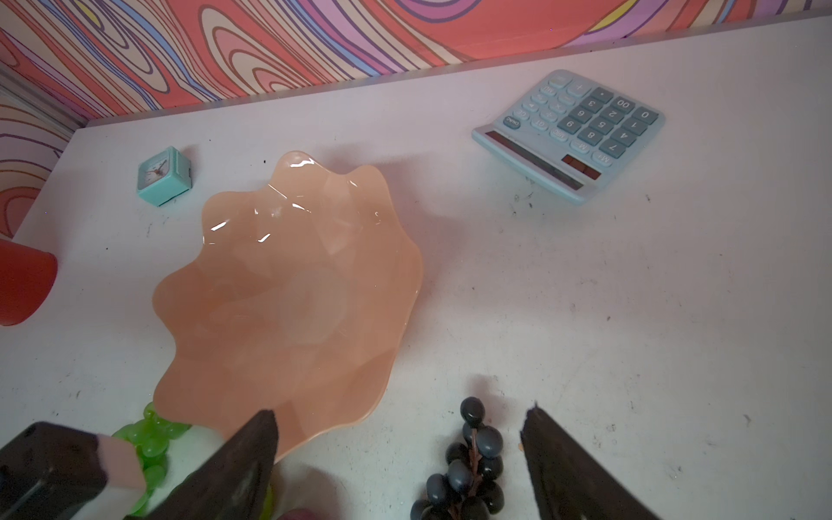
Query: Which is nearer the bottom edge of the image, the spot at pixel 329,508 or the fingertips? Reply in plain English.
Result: The spot at pixel 329,508 is closer to the bottom edge than the fingertips.
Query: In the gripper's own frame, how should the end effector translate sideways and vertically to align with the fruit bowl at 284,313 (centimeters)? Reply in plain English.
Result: The alignment correction needed for the fruit bowl at 284,313 in the gripper's own frame is 11.7 centimeters left and 9.6 centimeters down.
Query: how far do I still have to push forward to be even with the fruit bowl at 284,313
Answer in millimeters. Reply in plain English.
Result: The fingertips would draw even with the fruit bowl at 284,313 after a forward move of 186 millimeters.
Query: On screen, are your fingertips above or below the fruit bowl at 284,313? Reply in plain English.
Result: The fingertips appear below the fruit bowl at 284,313 in the image.
